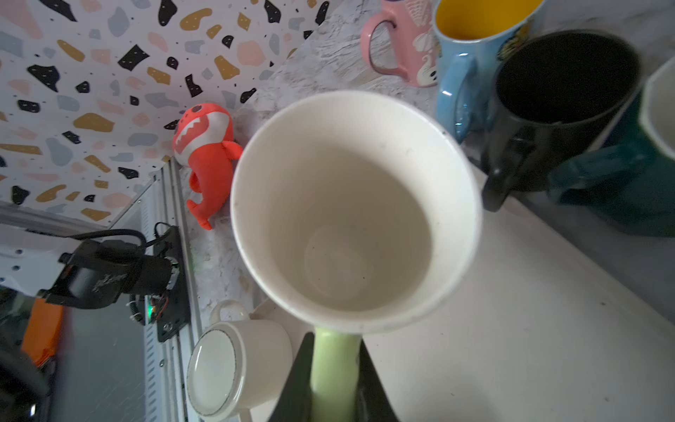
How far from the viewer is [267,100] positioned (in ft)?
1.657

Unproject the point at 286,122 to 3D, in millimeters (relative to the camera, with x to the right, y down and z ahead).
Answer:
(-17, -31, 91)

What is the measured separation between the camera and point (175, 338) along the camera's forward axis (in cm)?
39.1

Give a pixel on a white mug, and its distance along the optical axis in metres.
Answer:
[234, 369], 0.226 metres

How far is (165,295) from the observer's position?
1.368 ft

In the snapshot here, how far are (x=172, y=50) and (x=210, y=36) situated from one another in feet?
0.261

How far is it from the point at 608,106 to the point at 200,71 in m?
0.642

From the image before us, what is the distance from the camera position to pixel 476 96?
0.225 metres

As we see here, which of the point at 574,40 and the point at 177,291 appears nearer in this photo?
the point at 574,40

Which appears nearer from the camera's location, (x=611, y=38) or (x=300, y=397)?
(x=300, y=397)

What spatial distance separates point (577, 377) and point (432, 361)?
0.103 meters

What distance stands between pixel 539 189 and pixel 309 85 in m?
0.391

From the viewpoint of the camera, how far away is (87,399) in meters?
0.450

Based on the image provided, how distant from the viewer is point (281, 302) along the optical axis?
0.061 meters

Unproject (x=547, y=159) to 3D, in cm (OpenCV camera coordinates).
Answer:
(16.6, -3.6, 18.2)

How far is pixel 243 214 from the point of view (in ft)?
0.252

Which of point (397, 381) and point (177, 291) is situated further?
point (177, 291)

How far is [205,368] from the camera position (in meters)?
0.241
